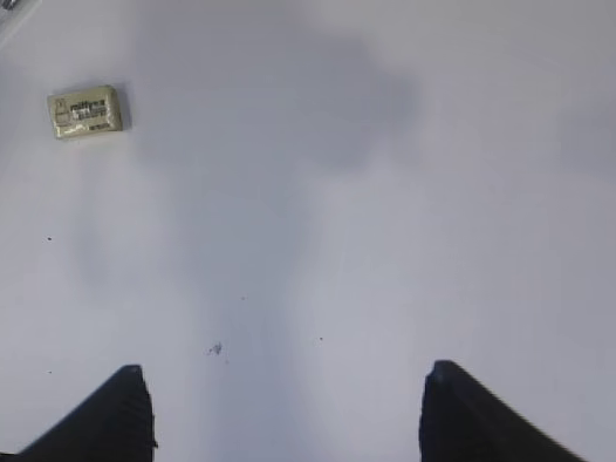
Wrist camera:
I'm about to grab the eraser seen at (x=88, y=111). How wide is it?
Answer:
Around 2.2 cm across.
